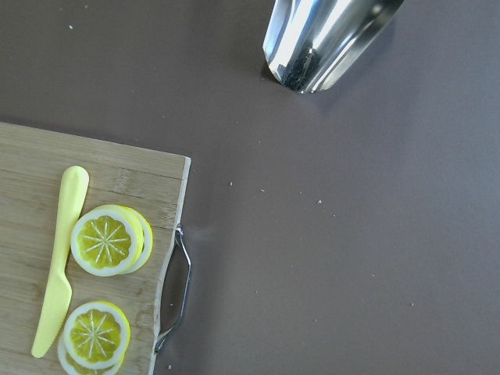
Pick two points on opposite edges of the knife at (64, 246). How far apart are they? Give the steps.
True size: about 16.7 cm
Opposite edges: (46, 352), (78, 166)
Apparent size = sqrt((78 - 46)^2 + (352 - 166)^2) = 189 px
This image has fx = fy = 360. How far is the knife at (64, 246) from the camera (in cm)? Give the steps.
Distance = focal length * true size / apparent size = 360 * 16.7 / 189 = 31.8 cm
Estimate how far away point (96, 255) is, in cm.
30.5
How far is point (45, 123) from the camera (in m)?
0.336
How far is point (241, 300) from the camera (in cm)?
33.0
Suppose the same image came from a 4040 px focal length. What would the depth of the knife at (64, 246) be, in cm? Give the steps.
Distance = focal length * true size / apparent size = 4040 * 16.7 / 189 = 357.0 cm
